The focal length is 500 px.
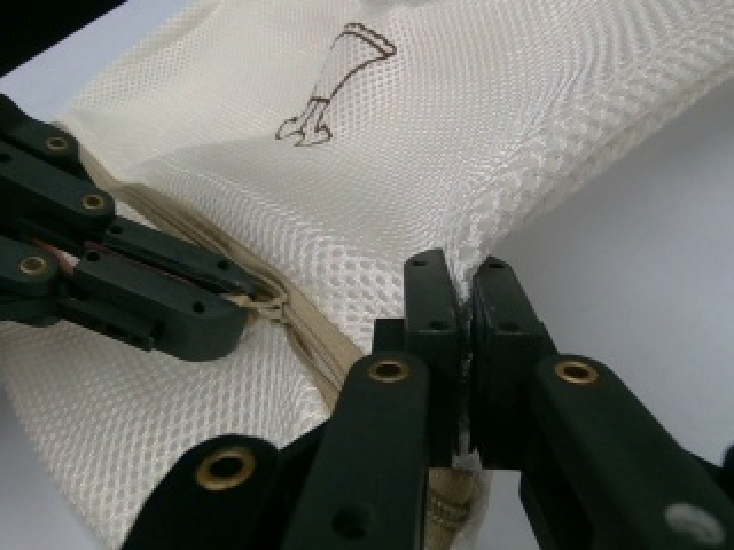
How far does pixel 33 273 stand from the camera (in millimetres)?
134

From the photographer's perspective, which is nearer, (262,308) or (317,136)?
(262,308)

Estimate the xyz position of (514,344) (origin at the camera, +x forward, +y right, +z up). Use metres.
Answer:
(0.075, 0.023, -0.011)

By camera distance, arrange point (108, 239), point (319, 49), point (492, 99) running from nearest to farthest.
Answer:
1. point (108, 239)
2. point (492, 99)
3. point (319, 49)

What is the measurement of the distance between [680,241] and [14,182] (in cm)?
20.4

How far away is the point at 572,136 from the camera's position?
0.356 feet

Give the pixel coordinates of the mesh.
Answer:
(498, 118)

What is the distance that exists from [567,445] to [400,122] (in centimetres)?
19.8

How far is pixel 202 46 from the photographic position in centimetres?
34.7

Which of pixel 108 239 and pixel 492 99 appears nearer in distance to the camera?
pixel 108 239

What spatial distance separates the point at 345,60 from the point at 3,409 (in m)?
0.232

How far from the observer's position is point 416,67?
242 millimetres

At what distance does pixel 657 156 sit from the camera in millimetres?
182

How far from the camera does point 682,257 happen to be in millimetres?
155

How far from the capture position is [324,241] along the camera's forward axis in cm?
13.0

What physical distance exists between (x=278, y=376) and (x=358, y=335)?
50 mm

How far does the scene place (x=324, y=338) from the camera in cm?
11.2

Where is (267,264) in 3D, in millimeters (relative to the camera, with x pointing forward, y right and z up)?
(141, -27, 3)
